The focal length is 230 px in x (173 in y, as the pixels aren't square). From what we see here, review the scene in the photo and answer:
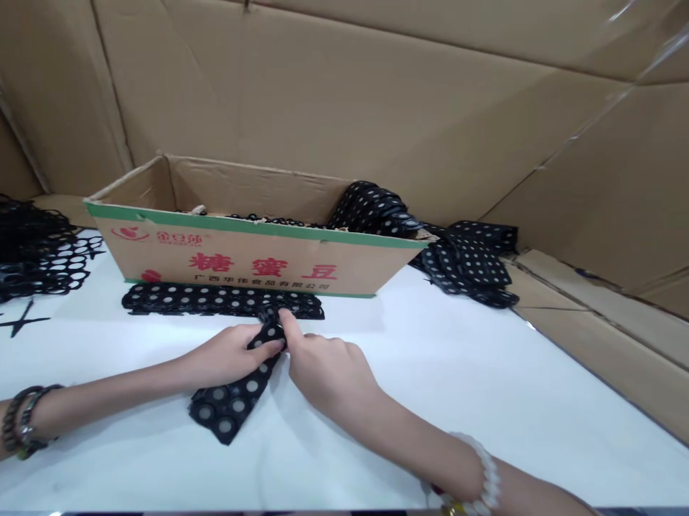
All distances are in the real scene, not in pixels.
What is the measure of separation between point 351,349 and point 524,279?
0.59m

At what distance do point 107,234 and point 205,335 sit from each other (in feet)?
0.65

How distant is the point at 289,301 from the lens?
0.33 m

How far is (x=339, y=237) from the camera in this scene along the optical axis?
0.28 metres

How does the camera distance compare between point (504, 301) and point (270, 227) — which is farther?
point (504, 301)

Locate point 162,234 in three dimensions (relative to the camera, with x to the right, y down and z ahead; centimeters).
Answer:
(-20.0, -3.6, 20.8)

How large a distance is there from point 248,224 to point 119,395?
22.5cm

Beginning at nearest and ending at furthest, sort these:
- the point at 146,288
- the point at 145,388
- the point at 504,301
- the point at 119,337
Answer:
the point at 145,388 → the point at 119,337 → the point at 146,288 → the point at 504,301

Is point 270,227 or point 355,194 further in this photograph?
point 355,194

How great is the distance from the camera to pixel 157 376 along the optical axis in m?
0.14

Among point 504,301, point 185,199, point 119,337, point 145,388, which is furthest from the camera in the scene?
point 504,301

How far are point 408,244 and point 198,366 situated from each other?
0.952 ft

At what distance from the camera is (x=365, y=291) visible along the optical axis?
15.71 inches

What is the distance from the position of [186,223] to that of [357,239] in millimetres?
198

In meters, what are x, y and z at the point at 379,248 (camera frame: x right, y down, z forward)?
(0.039, -0.016, 0.312)

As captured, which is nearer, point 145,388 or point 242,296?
point 145,388

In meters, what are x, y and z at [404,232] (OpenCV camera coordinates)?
(0.078, -0.048, 0.365)

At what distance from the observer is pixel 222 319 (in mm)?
271

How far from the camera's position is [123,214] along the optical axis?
175 millimetres

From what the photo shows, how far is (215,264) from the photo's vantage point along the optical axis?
0.27m

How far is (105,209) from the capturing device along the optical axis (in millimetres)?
165

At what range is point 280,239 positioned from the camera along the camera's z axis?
25.8cm

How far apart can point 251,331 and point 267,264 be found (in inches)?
4.41
